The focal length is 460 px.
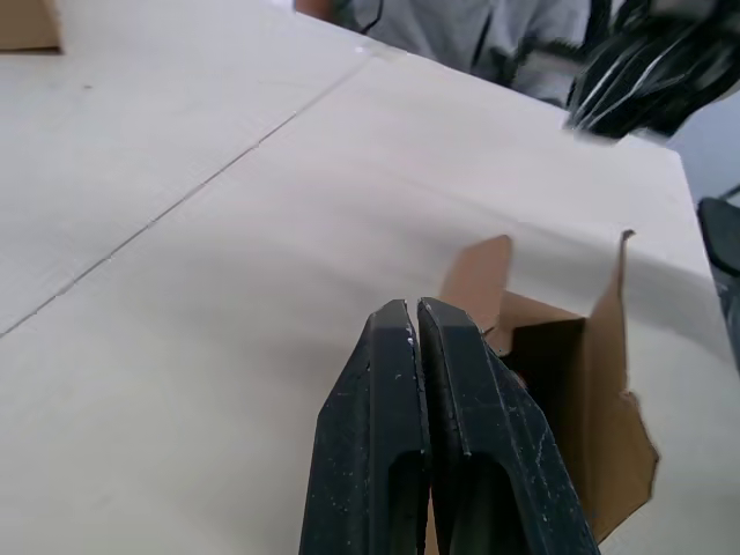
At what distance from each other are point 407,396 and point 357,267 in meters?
0.228

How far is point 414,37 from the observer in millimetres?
847

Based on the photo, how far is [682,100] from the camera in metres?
0.139

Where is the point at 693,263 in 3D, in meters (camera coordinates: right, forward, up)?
(0.276, 0.385, 0.011)

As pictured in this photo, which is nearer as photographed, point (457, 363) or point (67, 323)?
point (457, 363)

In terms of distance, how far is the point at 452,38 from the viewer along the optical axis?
0.833 m

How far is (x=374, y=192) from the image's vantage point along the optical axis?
1.157ft

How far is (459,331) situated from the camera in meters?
0.075

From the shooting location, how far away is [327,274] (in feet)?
0.921

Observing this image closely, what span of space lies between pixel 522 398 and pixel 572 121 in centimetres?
9.7

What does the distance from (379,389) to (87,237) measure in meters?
0.260

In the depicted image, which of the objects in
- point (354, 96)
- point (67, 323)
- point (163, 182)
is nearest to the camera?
point (67, 323)

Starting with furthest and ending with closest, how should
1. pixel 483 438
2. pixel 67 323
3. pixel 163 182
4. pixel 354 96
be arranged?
pixel 354 96 → pixel 163 182 → pixel 67 323 → pixel 483 438

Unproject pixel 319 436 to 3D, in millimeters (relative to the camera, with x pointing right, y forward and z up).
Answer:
(-7, 63, -22)

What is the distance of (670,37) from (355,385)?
0.508 feet

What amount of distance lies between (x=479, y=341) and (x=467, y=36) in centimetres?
89.0

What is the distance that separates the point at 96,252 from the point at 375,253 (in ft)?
0.542

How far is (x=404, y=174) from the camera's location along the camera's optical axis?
381 millimetres

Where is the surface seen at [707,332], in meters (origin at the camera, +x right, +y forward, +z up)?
(0.242, 0.324, -0.041)

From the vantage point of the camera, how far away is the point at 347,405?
0.216 feet

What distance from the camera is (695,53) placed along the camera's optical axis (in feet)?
0.465

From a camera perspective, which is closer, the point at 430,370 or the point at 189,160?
the point at 430,370

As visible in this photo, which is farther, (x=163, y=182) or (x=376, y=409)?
(x=163, y=182)
